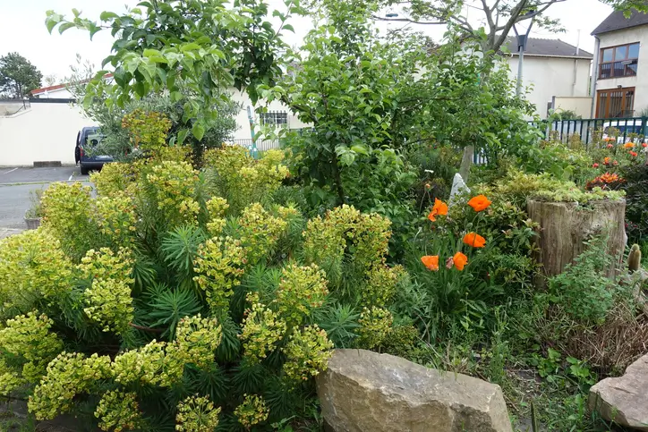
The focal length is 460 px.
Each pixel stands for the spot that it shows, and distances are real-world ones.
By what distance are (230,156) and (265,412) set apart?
1572mm

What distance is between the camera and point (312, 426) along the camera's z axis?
2.49 metres

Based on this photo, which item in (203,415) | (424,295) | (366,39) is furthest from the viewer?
(366,39)

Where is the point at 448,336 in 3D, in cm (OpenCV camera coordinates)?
(84, 81, 309)

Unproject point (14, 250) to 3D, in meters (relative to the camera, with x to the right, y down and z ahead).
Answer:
(-1.48, 0.17, 2.20)

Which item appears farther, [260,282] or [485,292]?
[485,292]

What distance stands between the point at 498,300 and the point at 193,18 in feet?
9.87

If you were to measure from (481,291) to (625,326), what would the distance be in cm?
92

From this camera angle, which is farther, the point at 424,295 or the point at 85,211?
the point at 424,295

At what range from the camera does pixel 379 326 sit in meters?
2.51

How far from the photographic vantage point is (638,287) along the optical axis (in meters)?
3.35

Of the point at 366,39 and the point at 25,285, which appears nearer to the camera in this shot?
the point at 25,285

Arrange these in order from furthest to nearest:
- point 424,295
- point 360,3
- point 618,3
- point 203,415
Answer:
point 618,3 > point 360,3 > point 424,295 > point 203,415

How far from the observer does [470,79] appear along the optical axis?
14.9 feet

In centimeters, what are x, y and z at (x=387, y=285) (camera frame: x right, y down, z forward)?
(38, 41, 270)

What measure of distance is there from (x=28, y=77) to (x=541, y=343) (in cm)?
5785

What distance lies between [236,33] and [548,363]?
10.2ft

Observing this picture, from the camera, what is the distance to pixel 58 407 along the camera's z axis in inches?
85.4

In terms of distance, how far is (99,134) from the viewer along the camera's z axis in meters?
8.85

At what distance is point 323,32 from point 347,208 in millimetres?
1583

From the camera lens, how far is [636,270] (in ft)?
11.2

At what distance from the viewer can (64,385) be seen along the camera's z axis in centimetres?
198

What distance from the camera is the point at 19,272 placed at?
2.15 metres
